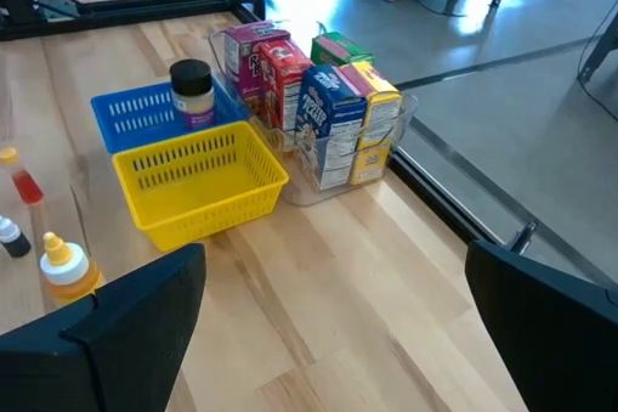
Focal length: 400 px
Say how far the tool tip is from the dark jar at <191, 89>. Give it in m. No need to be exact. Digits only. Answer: 0.37
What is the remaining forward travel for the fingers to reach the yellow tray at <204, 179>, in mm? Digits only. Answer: 350
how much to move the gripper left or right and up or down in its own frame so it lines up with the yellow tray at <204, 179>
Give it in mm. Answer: 133 left, then 88 down
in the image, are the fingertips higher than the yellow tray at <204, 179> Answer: no
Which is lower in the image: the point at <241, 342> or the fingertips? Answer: the point at <241, 342>
